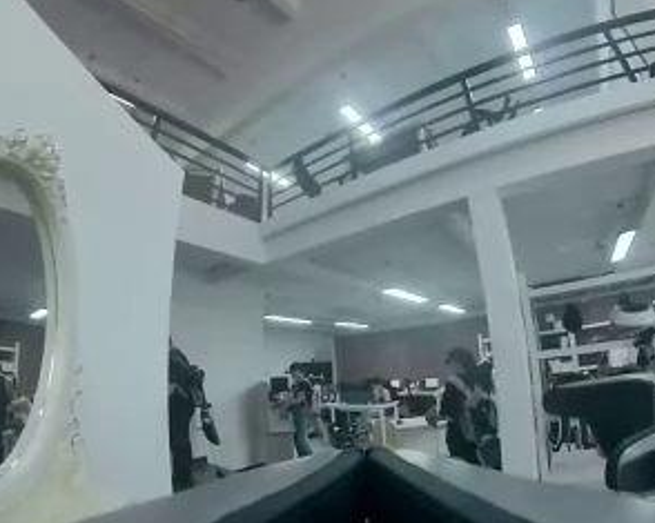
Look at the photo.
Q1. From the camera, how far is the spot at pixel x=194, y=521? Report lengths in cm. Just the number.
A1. 5.9

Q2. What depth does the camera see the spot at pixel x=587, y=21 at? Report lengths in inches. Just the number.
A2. 133.1

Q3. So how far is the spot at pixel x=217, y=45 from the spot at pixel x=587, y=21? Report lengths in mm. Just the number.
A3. 5281

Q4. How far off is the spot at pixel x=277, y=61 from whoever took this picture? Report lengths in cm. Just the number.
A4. 466.8

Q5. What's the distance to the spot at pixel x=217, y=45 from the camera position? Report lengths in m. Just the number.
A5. 4.519

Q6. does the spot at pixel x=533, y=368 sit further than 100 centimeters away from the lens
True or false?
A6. true

